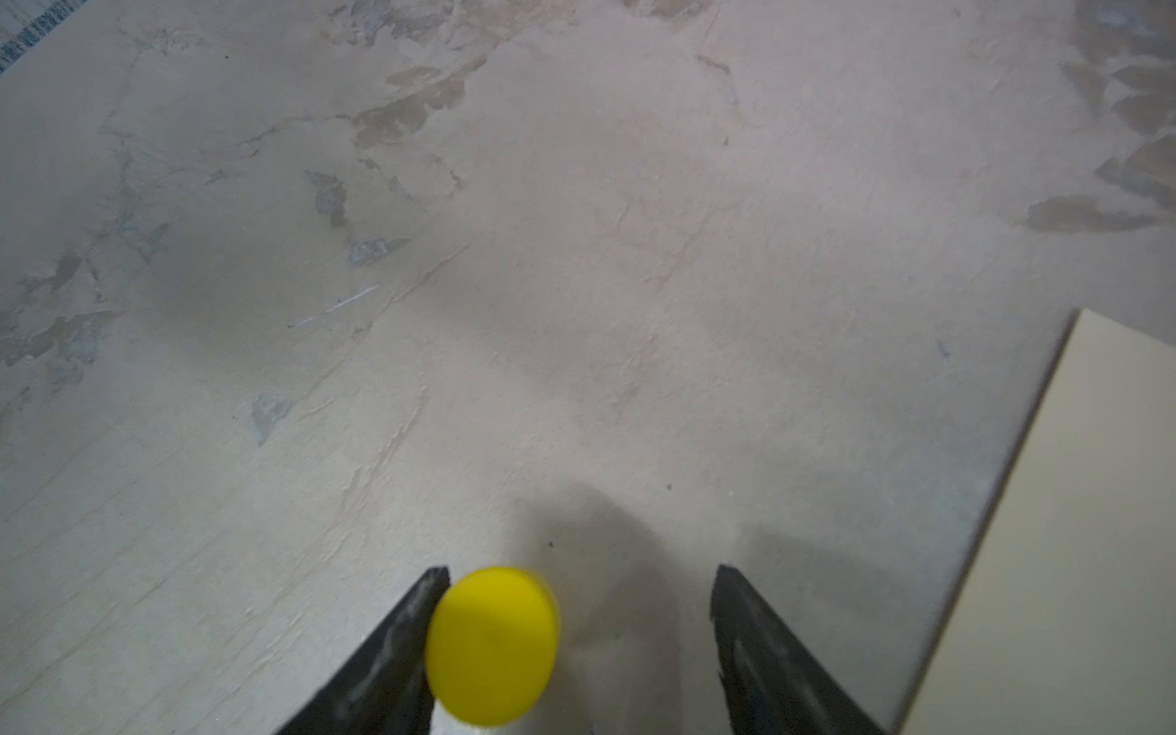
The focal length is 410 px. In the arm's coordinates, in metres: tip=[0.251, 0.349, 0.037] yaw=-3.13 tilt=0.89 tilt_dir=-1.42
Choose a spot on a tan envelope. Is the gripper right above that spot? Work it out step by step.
Tan envelope: pixel (1049, 541)
Where the gripper would land: (577, 599)
Offset right in the picture ≈ 0.115 m
Offset up in the picture ≈ 0.012 m
Picture right, in the arm's axes = (cos(yaw), sin(yaw)) = (cos(-3.13), sin(-3.13)) = (-1.000, -0.012)
Picture up, in the arm's axes = (-sin(yaw), cos(yaw)) = (0.012, -1.000)
Move = offset right · picture right + offset up · picture up = 0.115 · (-1.000, -0.012) + 0.012 · (0.012, -1.000) = (-0.115, -0.013) m
Target = tip + move = (0.251, 0.349) + (-0.115, -0.013) = (0.136, 0.336) m
Length of the move = √((-0.115)² + (-0.013)²) = 0.116 m
Lined up (within 0.02 m)? 0.116 ≥ 0.02, so no
